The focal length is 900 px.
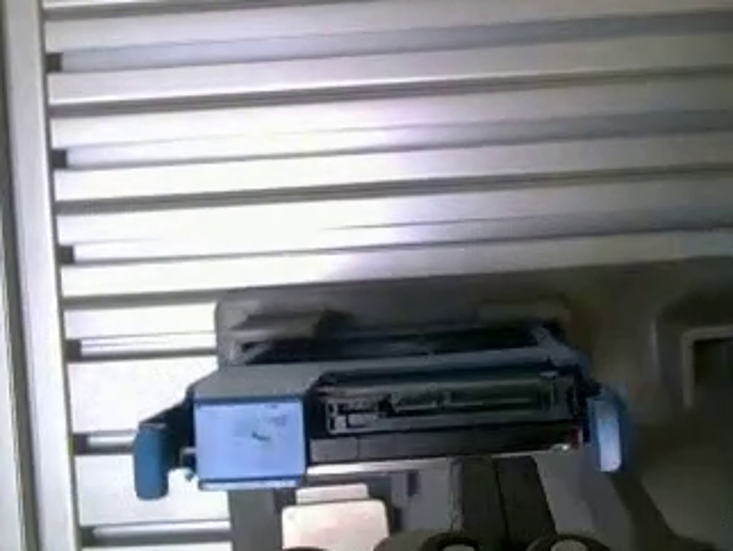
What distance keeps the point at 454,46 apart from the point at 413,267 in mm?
91

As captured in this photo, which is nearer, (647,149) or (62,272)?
(647,149)

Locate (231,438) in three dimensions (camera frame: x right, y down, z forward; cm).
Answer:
(-3.1, 3.8, 21.5)

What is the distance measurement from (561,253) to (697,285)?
57 millimetres

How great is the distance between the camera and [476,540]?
113mm

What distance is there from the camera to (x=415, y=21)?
0.355 m

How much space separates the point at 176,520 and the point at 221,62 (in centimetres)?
19.0

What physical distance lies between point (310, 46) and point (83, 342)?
0.510 feet

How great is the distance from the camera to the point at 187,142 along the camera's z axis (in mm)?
370

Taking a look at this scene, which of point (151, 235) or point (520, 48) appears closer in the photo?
point (520, 48)

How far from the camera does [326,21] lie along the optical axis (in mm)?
359

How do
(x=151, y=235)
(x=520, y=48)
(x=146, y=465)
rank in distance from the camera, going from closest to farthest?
(x=146, y=465), (x=520, y=48), (x=151, y=235)

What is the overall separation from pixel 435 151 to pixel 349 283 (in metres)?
0.064

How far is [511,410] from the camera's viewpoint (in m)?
0.216

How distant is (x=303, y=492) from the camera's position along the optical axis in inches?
14.25

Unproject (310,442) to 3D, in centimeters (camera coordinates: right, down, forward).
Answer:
(-1.3, 3.9, 21.7)

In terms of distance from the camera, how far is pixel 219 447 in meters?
0.216

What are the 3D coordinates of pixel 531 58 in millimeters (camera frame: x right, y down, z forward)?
(66, -87, 352)

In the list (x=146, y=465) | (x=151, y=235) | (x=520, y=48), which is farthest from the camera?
(x=151, y=235)

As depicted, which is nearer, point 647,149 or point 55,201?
point 647,149

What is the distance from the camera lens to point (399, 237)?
0.365 meters

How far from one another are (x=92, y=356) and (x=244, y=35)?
0.148m

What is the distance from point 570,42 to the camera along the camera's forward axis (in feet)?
1.148
